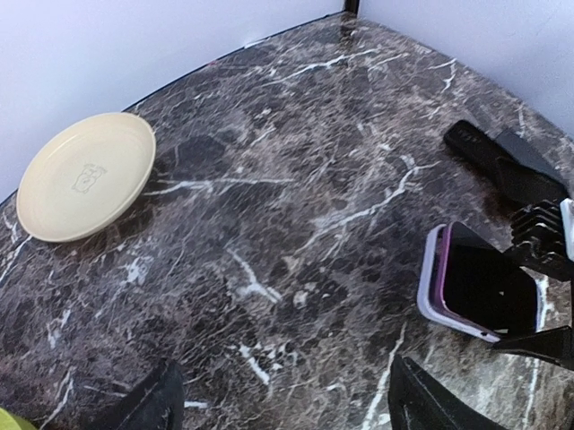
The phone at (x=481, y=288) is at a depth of 194 millimetres.
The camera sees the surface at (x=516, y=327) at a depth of 192 millimetres.
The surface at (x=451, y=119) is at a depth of 410 millimetres.
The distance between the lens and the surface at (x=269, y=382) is 225 millimetres.
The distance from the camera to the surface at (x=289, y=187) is 331 millimetres.
